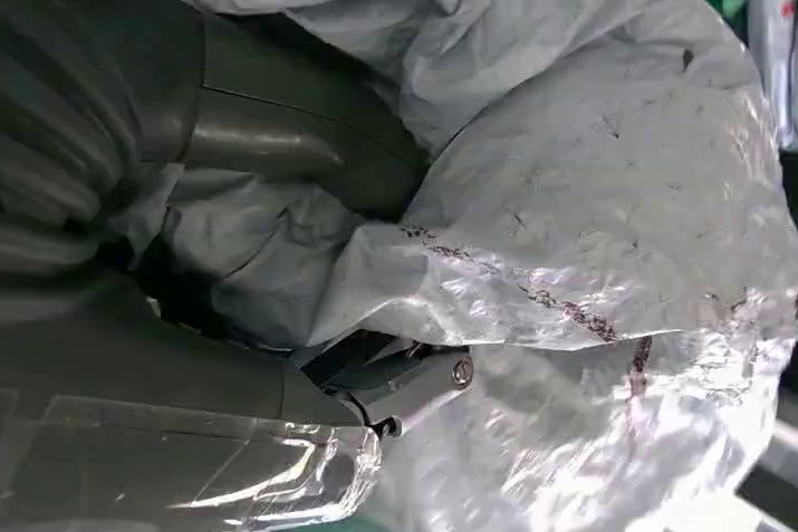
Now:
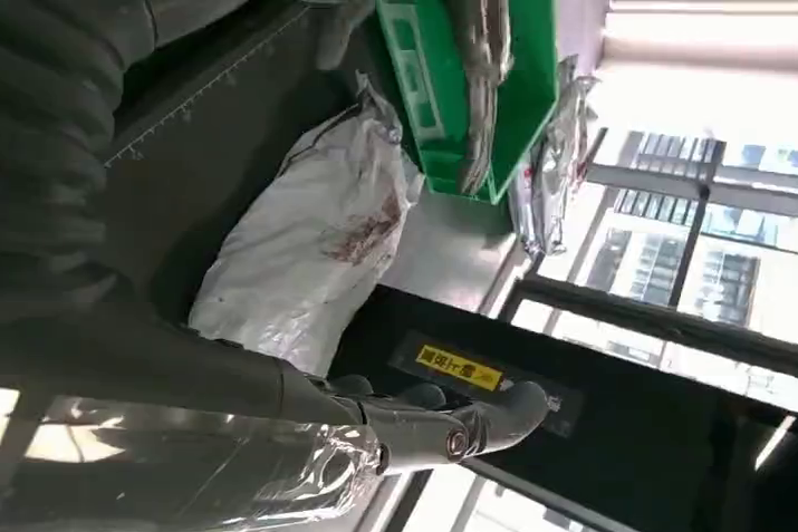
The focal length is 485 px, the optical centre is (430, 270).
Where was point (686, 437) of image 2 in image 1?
out of view
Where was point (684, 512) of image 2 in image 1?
out of view
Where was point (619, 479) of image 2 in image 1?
out of view
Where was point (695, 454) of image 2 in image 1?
out of view
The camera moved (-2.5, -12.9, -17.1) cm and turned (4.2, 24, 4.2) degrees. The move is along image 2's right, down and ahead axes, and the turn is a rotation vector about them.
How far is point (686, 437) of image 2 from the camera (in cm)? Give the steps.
Match in image 1: out of view, so can't triangulate
Depth by eye ≈ 40.2 cm
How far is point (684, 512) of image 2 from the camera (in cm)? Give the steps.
Match in image 1: out of view, so can't triangulate
Depth by eye ≈ 37.1 cm
